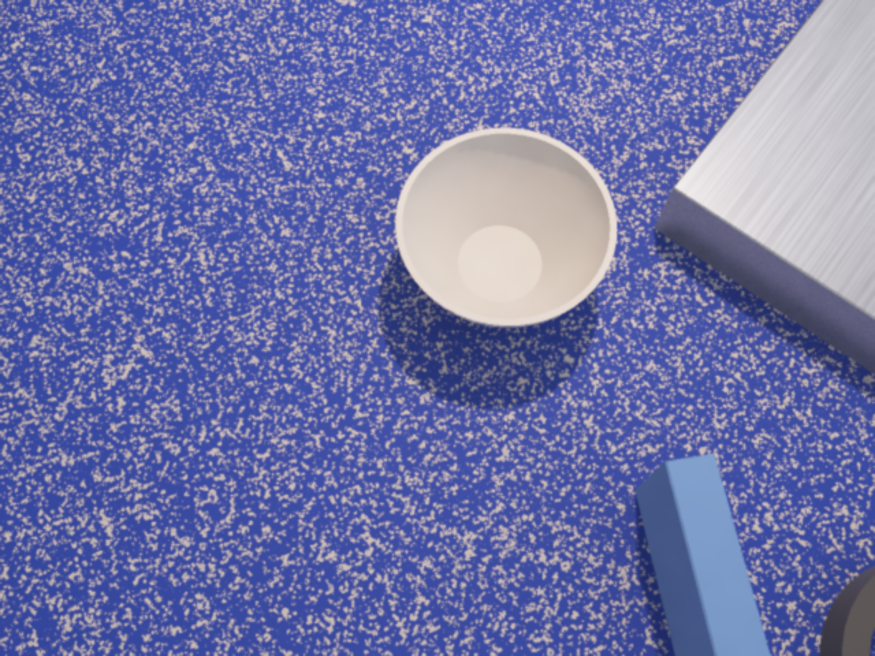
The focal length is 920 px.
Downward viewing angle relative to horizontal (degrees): 69 degrees
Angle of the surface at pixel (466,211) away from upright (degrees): 38 degrees
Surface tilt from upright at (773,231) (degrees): 90 degrees
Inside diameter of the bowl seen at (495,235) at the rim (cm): 9.5 centimeters
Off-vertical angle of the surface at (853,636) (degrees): 90 degrees
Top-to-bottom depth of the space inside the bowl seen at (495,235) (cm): 4.4 centimeters
